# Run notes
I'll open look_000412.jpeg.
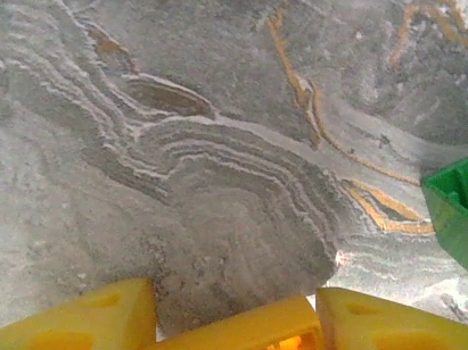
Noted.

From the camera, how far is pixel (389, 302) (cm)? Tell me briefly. Maybe 8.0 cm.
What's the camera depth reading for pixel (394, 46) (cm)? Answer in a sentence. Pixel (394, 46) sits about 8.1 cm away.
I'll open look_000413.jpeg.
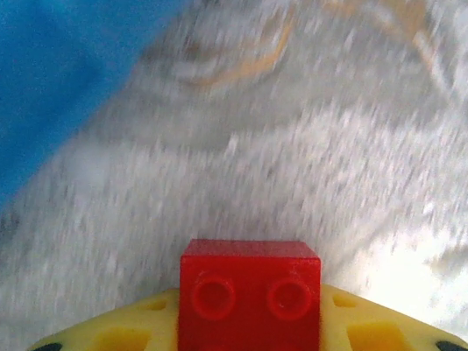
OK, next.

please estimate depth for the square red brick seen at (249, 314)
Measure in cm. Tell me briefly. Somewhere near 7.2 cm.
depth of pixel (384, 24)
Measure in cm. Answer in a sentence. The camera is 9.4 cm from pixel (384, 24).
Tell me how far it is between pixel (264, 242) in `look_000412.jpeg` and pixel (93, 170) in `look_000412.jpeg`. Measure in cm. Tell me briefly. Roughly 3.8 cm in a straight line.
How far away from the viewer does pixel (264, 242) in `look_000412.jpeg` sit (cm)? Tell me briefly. Depth: 9.4 cm.
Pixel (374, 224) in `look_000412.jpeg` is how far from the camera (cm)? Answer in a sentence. The depth is 9.7 cm.
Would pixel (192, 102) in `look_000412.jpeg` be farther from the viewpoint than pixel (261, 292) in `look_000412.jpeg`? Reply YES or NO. NO.
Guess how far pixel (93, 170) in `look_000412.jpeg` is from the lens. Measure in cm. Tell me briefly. Roughly 8.1 cm from the viewpoint.
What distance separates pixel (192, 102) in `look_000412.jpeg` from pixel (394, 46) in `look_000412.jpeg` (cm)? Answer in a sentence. It's about 3.9 cm.
